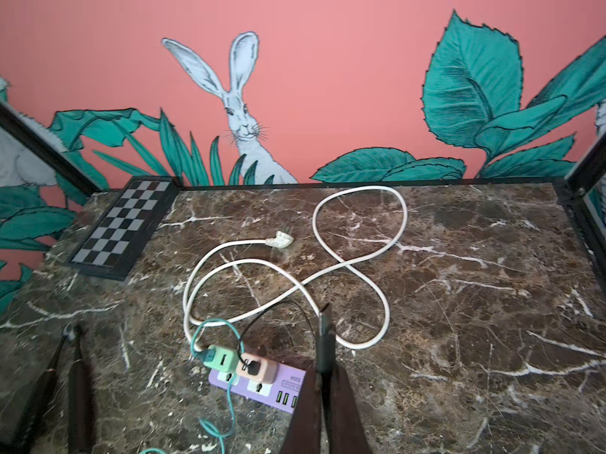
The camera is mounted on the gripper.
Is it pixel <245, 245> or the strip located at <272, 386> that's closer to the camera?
That's the strip located at <272, 386>.

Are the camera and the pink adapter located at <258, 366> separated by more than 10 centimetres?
yes

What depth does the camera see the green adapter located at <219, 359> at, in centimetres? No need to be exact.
Somewhere near 34 centimetres.

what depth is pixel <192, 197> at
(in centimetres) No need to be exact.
66 centimetres from the camera.

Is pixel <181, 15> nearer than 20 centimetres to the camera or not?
no

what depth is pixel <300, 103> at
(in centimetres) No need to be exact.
That's 49 centimetres.

